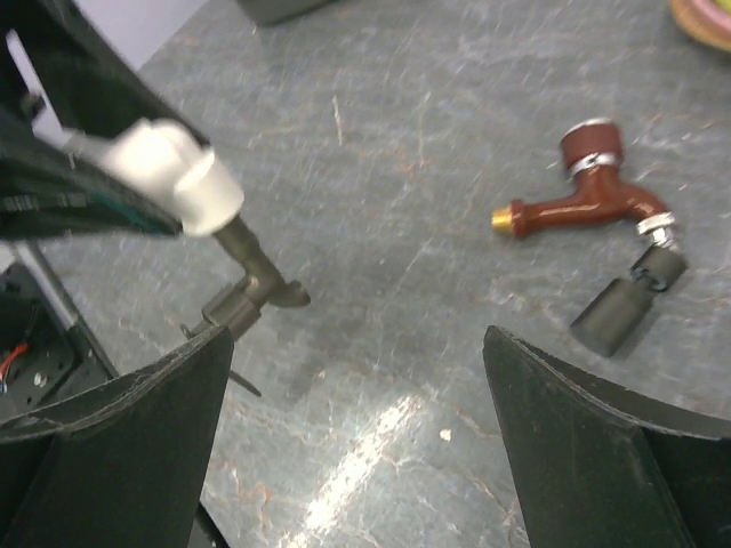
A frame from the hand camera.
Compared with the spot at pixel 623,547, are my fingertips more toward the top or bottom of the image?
The fingertips are nearer the top of the image than the spot at pixel 623,547.
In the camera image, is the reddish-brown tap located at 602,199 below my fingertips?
No.
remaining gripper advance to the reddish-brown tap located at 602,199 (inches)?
About 5.5in, forward only.
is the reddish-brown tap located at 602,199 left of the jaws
no
